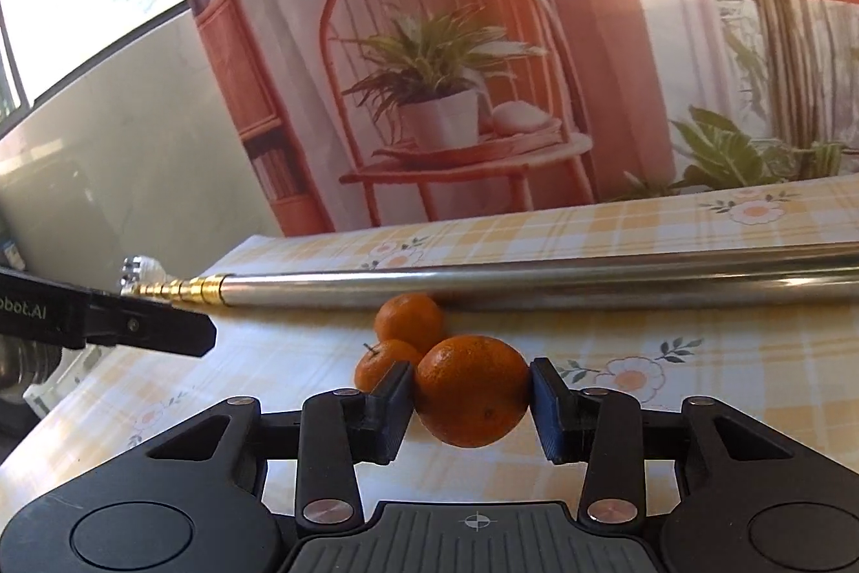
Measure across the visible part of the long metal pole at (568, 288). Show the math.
Physical size ~ 2.5 cm
Endpoints: (567, 259), (570, 309)
Size in pixels = sqrt((570 - 567)**2 + (309 - 259)**2) = 50 px
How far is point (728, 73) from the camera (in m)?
0.496
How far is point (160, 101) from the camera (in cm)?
107.4
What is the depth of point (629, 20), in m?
0.522
